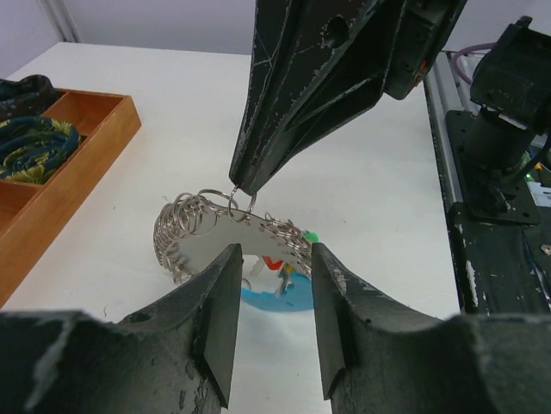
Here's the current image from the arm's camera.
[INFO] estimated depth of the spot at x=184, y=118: 49 cm
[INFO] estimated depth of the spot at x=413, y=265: 32 cm
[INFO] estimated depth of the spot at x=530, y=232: 34 cm
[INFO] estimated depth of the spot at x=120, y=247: 34 cm
